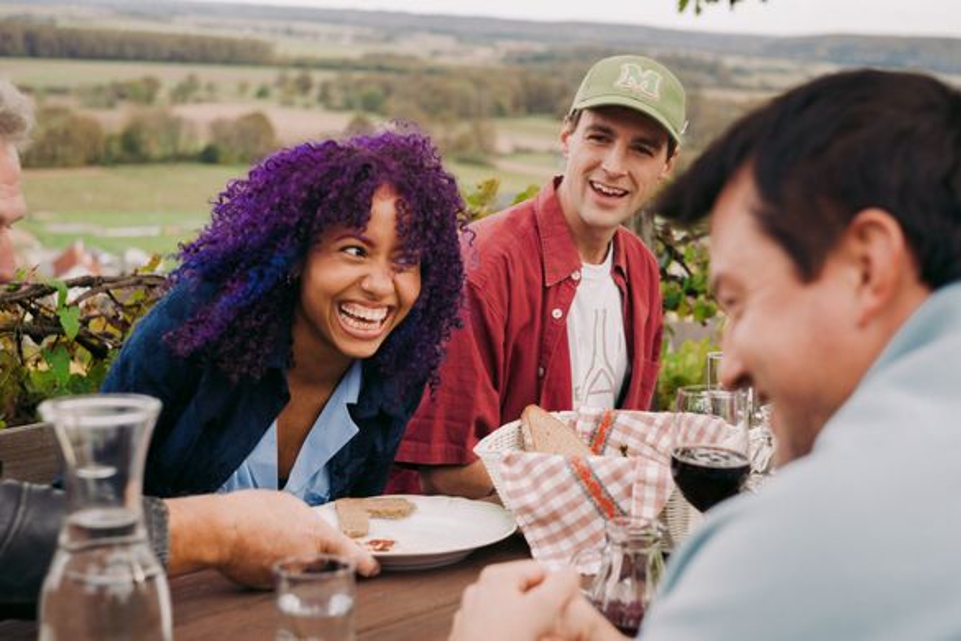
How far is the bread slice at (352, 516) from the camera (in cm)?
228.3
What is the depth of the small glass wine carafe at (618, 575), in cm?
176.9
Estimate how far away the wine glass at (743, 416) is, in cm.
245.5
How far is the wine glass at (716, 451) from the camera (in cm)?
214.3
